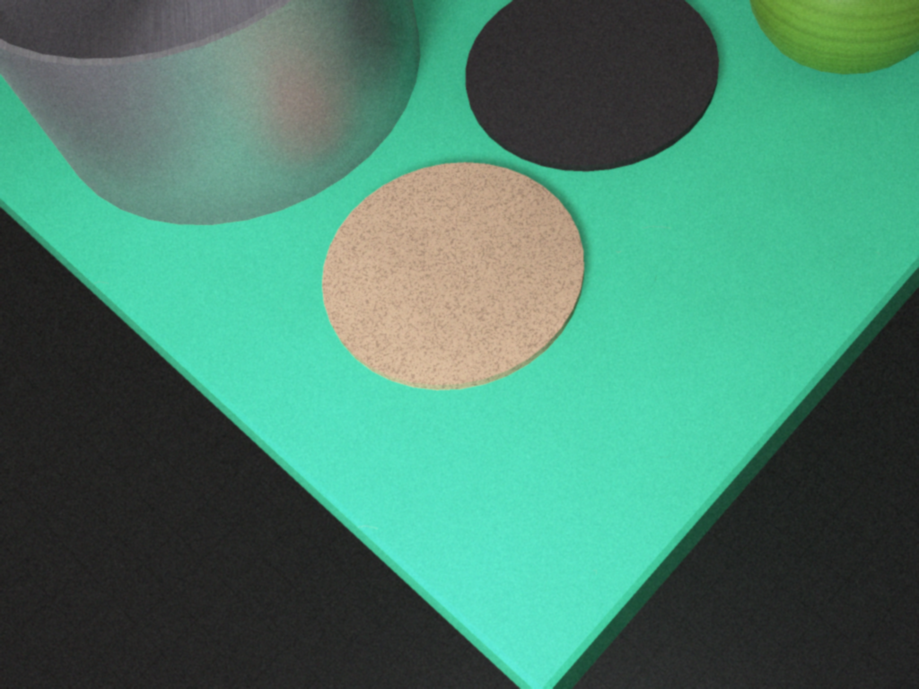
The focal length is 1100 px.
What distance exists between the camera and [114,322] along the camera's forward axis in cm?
143.8

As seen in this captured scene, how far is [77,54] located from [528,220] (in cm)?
23.2

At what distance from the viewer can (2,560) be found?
4.240ft

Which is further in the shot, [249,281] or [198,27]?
[198,27]

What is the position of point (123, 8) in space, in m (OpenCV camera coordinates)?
(-0.156, -0.156, 0.513)

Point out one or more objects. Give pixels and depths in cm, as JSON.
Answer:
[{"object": "coaster", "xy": [453, 275], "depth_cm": 41.5}]

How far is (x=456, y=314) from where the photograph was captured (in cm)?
40.6

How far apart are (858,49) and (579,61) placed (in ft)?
0.366

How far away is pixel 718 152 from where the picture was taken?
0.431m

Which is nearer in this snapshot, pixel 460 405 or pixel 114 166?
pixel 460 405

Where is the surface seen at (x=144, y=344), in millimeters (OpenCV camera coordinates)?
(-405, -1, 1415)

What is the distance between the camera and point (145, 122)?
391 mm

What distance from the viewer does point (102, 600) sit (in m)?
1.250

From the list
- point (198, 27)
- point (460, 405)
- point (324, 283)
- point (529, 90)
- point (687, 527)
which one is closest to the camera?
point (687, 527)

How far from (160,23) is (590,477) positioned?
11.63 inches

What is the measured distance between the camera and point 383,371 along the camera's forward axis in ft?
1.308

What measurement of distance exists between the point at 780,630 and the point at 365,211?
2.819 feet

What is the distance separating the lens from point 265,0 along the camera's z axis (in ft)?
1.650
